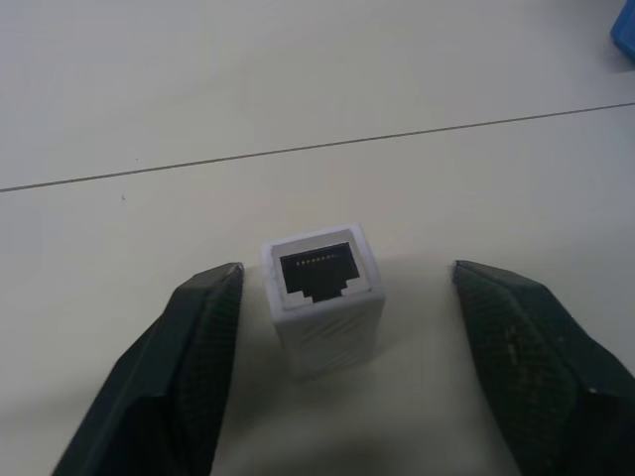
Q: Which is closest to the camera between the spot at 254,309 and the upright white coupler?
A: The closer one is the upright white coupler.
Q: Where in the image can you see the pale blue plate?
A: I don't see the pale blue plate anywhere in the frame.
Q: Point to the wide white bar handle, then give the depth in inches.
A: I can't spot any wide white bar handle.
